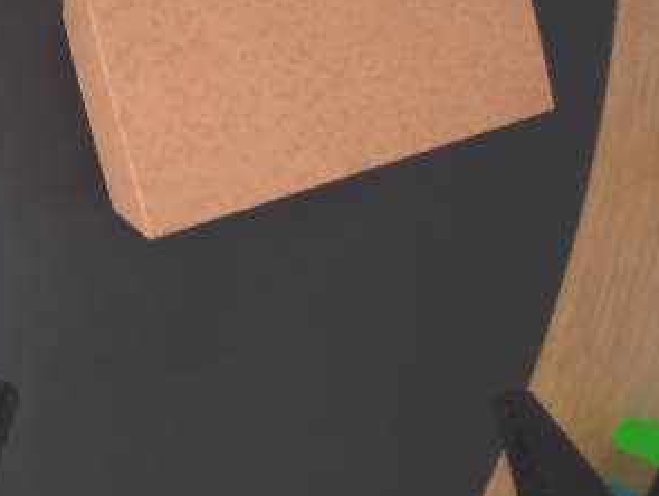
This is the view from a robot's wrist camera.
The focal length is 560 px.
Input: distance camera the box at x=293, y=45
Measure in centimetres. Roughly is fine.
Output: 14cm
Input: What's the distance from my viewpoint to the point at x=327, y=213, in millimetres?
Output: 248mm
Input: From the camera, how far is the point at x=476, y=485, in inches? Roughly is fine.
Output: 13in
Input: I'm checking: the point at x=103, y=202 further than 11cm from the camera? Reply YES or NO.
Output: YES
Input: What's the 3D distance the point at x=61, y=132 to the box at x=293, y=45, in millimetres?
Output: 104mm
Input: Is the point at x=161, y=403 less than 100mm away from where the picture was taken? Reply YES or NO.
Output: NO
